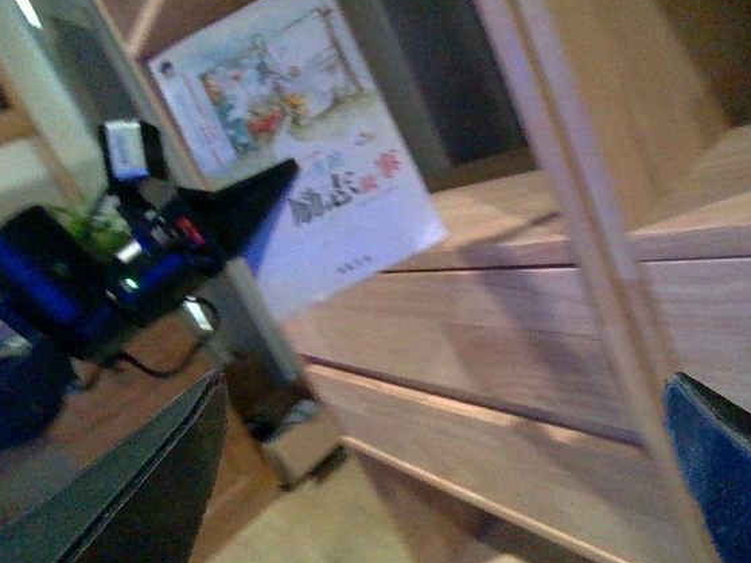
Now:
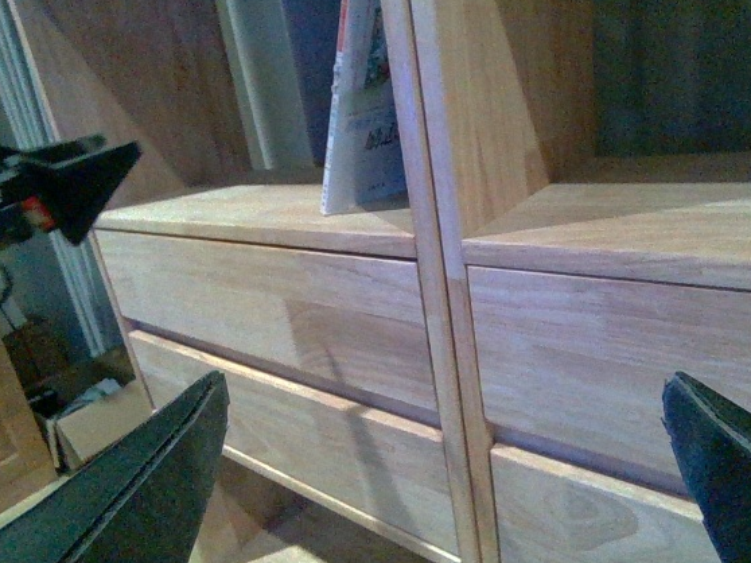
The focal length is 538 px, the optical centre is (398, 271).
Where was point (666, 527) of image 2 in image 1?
out of view
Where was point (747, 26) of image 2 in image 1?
out of view
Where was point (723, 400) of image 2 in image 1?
on the gripper
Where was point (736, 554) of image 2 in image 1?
on the gripper
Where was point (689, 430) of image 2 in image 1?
on the gripper
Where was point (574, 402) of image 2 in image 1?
hidden
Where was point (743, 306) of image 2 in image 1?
out of view
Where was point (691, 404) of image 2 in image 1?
on the gripper
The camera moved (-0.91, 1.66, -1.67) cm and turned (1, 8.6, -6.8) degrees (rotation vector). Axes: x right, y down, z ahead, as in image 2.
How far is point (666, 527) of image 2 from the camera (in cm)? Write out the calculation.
Same point in image 1: out of view, so can't triangulate
Estimated depth ≈ 36.8 cm
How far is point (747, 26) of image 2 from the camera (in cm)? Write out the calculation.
Same point in image 1: out of view, so can't triangulate
Estimated depth ≈ 57.1 cm
